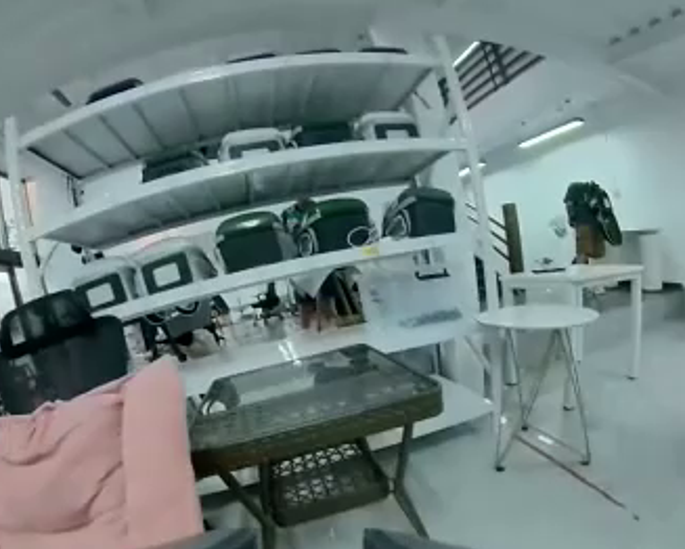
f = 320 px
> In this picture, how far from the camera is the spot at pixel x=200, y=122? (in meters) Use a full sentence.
From the lens, the spot at pixel x=200, y=122 is about 1.570 m away.
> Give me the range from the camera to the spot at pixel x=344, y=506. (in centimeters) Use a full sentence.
The z-distance from the camera to the spot at pixel x=344, y=506 is 73.5 cm.
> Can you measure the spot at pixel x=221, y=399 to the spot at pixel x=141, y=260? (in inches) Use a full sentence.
A string stretched from the spot at pixel x=221, y=399 to the spot at pixel x=141, y=260 would measure 33.3 in.
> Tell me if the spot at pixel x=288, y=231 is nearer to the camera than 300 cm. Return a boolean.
true
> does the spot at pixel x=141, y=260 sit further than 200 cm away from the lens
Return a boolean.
false
